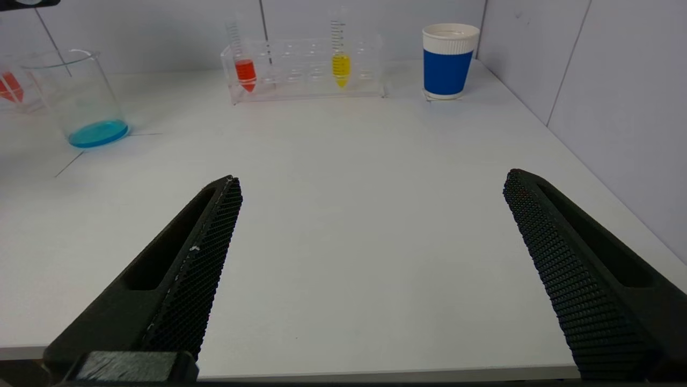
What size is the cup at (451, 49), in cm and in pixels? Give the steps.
Actual size ~ 10.9 cm
Opposite edges: (451, 23), (451, 99)
Apparent size = 99 - 23 = 76 px
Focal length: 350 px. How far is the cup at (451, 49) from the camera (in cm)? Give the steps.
Depth = focal length * actual size / apparent size = 350 * 10.9 / 76 = 50.2 cm
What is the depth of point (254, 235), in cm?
30.9
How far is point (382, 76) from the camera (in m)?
0.603
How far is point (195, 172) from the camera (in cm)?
39.2
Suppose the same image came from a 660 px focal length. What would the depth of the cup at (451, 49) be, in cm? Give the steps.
Depth = focal length * actual size / apparent size = 660 * 10.9 / 76 = 94.7 cm
